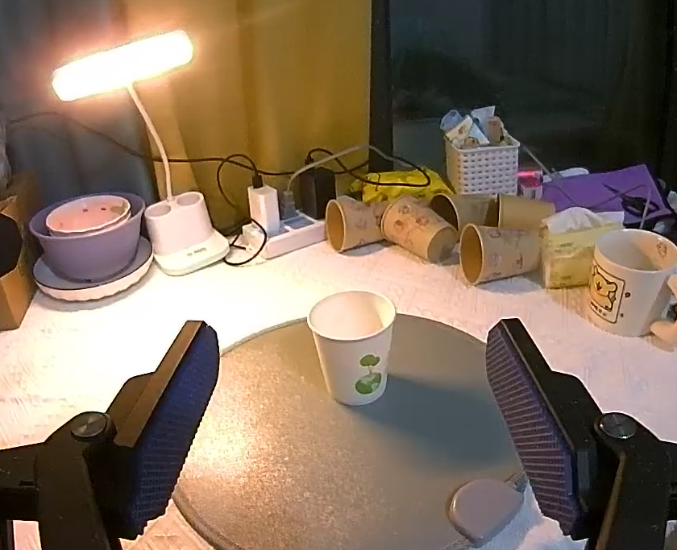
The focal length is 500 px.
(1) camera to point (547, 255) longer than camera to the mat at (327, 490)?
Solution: yes
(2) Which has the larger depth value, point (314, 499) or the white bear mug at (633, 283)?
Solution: The white bear mug at (633, 283), it's more distant.
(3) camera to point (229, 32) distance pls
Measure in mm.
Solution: Roughly 609 millimetres.
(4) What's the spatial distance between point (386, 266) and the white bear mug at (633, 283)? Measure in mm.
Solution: The distance is about 314 millimetres.
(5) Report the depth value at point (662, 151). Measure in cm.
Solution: It's 102.7 centimetres away.
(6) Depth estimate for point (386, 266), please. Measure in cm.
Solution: Roughly 64.2 centimetres.
